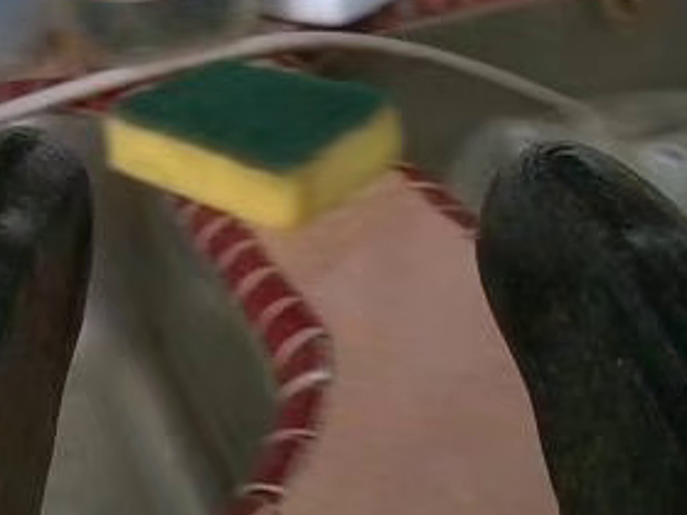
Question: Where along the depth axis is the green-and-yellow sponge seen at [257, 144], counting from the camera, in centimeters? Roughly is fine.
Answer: Approximately 36 cm.

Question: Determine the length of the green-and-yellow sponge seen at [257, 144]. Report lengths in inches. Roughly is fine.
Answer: Roughly 4 in at its longest.

